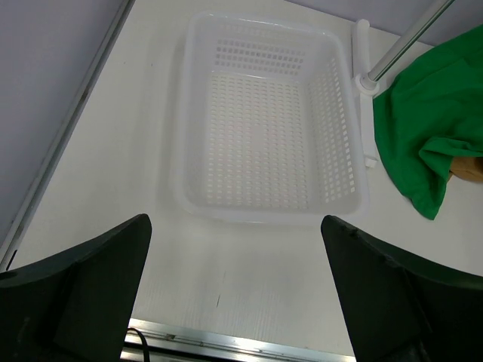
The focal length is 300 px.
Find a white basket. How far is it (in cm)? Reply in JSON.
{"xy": [269, 150], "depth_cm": 51.6}
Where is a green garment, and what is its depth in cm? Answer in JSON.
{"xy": [428, 117], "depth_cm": 56.7}
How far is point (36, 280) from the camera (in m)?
0.07
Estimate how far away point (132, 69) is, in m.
0.53
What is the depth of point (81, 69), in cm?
52.7
